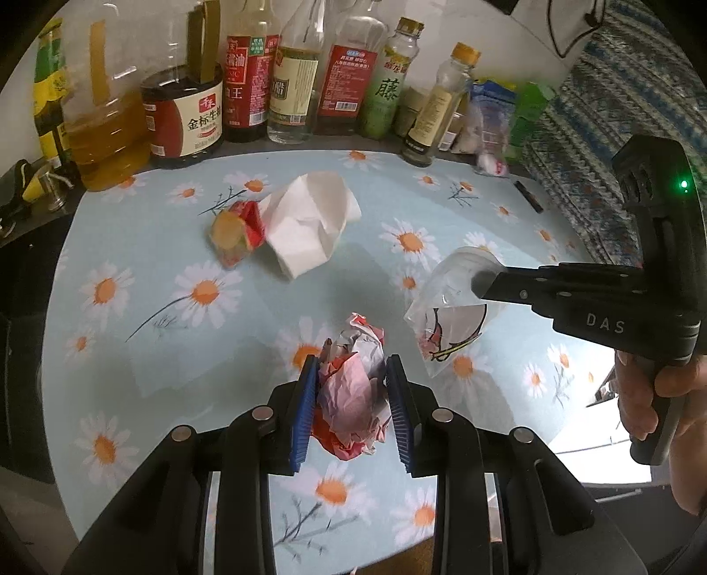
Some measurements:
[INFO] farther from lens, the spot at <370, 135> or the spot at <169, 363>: The spot at <370, 135>.
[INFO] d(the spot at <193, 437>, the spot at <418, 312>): 13.5 cm.
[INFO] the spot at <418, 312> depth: 16.2 cm.
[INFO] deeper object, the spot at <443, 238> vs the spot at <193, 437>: The spot at <443, 238>.
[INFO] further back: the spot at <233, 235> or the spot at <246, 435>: The spot at <233, 235>.
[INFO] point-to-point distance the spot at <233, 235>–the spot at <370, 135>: 29.0 cm.
